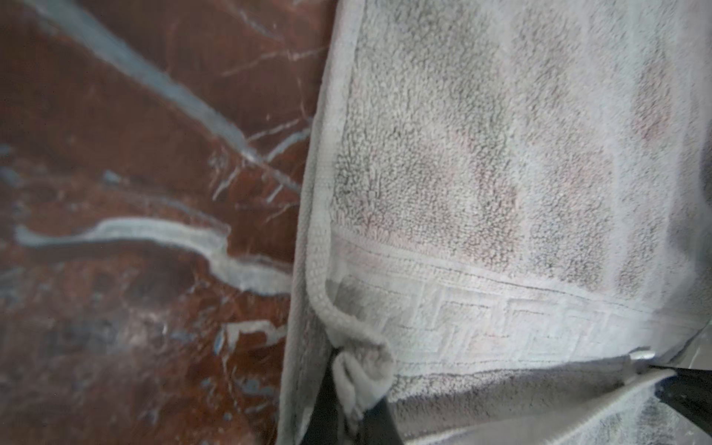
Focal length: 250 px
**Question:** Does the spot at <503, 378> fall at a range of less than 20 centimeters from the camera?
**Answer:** yes

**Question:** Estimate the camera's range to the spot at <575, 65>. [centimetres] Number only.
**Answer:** 10.9

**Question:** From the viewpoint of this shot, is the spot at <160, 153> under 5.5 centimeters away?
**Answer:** no

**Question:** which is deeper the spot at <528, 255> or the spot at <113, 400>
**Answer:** spot at <528, 255>

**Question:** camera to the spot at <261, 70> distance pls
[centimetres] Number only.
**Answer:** 7.8

